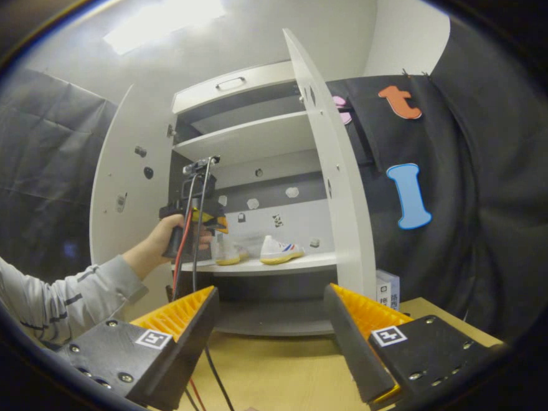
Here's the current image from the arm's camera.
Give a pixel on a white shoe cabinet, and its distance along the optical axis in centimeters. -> (x=238, y=89), 57.8 centimetres
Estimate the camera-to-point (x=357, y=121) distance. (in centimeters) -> The depth is 83.9 centimetres.
